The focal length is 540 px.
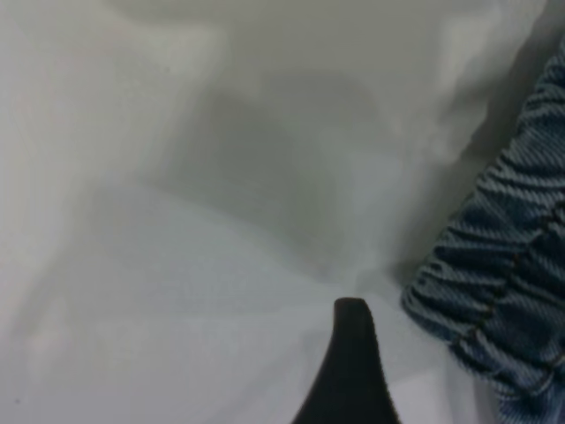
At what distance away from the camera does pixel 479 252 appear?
121 mm

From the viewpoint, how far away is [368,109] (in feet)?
0.413

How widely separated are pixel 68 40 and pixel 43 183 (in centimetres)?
3.2

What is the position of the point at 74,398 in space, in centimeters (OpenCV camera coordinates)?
(-5.5, 4.7, 14.1)

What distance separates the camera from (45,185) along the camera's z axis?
0.122 meters

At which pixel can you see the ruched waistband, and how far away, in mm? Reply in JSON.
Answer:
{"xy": [503, 291], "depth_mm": 123}

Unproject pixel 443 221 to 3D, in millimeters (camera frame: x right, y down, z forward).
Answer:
(40, 1, 138)

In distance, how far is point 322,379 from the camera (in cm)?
9.2

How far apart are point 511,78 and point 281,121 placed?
2.17 inches

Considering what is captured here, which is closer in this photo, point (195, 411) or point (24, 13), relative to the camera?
point (24, 13)

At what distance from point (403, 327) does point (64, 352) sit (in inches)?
3.48

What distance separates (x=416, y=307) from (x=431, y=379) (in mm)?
39

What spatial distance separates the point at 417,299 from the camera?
0.127m

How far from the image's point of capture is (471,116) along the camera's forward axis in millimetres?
130

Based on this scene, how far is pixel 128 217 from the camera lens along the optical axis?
127 millimetres

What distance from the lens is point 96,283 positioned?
13.1cm
